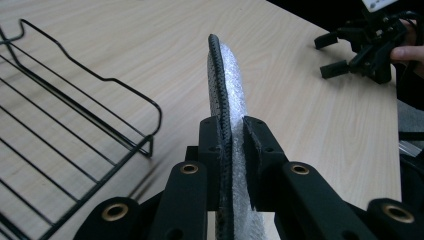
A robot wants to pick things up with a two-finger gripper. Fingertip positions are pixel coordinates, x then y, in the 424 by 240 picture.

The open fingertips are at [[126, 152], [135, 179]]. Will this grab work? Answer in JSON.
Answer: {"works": true}

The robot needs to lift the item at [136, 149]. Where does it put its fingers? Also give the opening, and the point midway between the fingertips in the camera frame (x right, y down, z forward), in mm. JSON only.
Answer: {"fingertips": [[105, 167], [125, 193]], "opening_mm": 31, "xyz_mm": [-86, 53, 190]}

